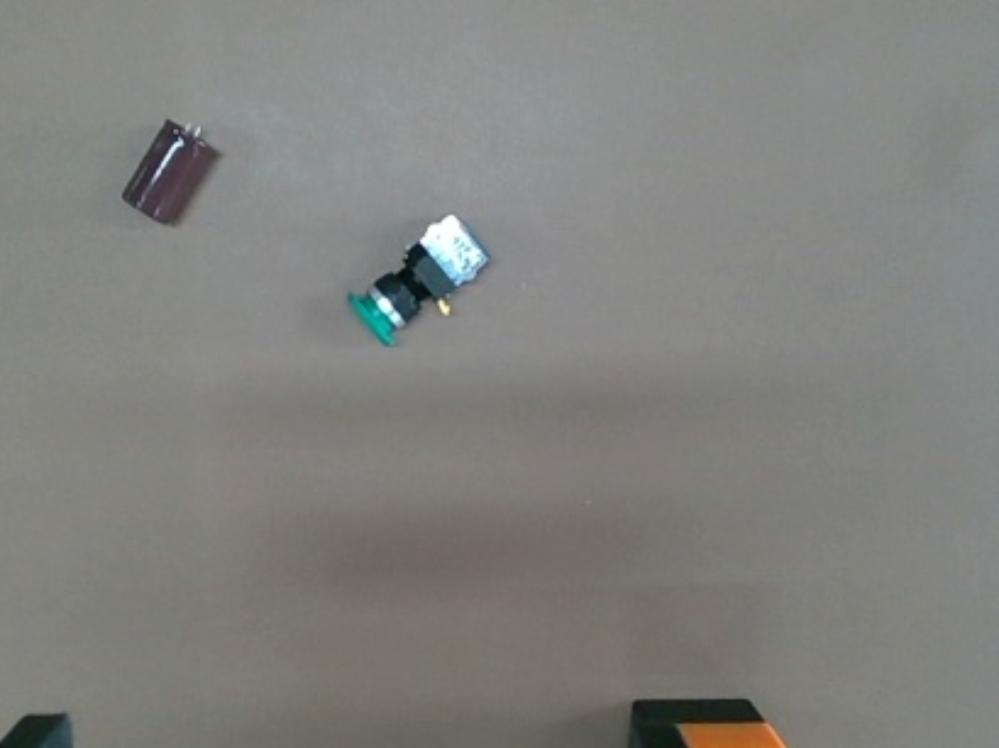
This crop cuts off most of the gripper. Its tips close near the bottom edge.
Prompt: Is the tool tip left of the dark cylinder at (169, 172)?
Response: No

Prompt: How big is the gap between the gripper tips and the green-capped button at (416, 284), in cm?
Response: 38.7

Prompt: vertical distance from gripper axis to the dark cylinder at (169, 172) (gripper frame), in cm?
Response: up 14.2

